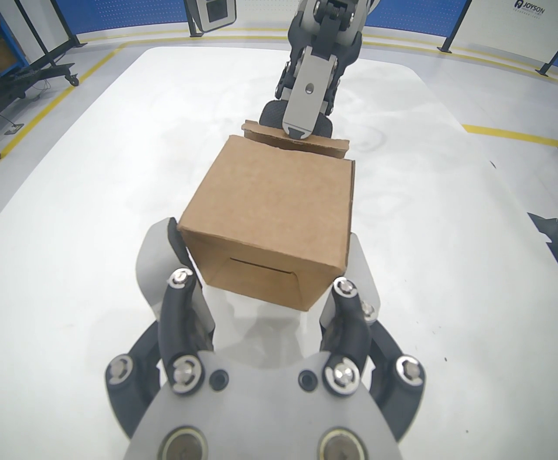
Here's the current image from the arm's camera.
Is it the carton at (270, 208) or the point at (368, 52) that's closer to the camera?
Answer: the carton at (270, 208)
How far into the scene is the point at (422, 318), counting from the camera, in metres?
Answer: 0.156 metres
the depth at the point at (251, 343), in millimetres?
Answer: 143 millimetres
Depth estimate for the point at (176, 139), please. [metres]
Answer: 0.261 metres
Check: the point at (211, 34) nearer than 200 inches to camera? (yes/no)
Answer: yes
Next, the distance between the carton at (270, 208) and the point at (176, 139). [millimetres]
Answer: 226 millimetres
